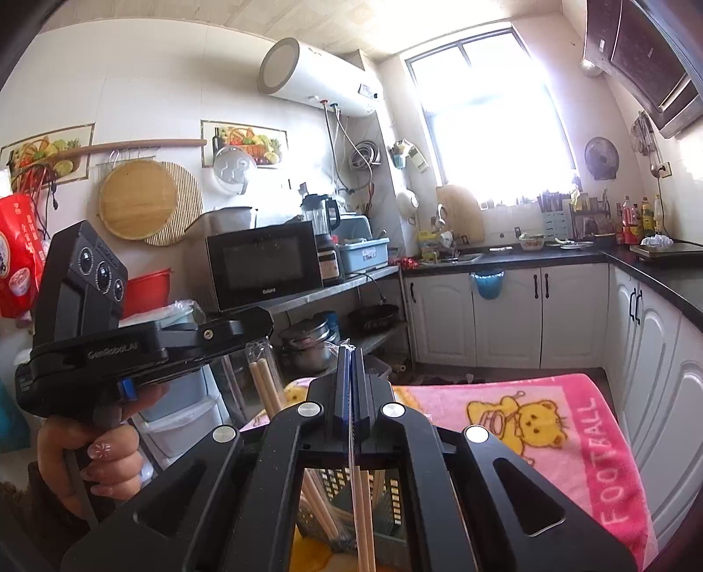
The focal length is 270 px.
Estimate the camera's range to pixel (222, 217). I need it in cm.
That's 84.2 cm.
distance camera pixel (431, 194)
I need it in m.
The camera is 1.966 m from pixel (431, 194).
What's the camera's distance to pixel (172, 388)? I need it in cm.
It's roughly 68.7 cm from the lens.
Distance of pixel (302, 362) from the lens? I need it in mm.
1112 mm from the camera.
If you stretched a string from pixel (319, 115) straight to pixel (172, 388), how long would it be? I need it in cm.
About 192.4 cm apart.
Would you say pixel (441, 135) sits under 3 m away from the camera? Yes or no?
Yes.
